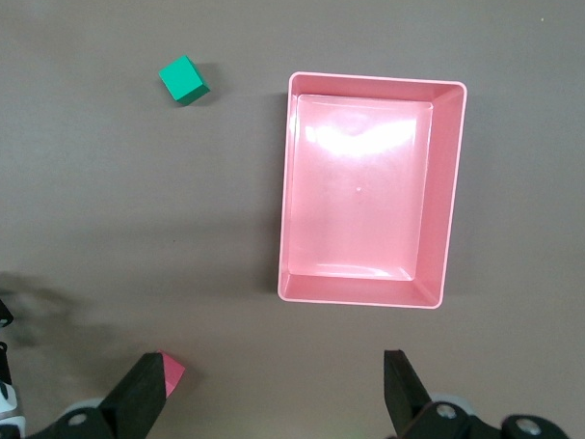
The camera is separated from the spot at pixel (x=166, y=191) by 24.7 inches.
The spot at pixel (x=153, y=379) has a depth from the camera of 5.5 inches.
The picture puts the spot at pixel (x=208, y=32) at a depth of 23.0 inches.
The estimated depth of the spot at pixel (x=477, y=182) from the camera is 24.1 inches.
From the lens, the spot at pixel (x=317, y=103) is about 23.5 inches away.
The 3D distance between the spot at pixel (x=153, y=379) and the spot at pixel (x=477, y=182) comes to 23.9 inches.
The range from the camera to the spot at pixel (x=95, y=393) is 27.2 inches.
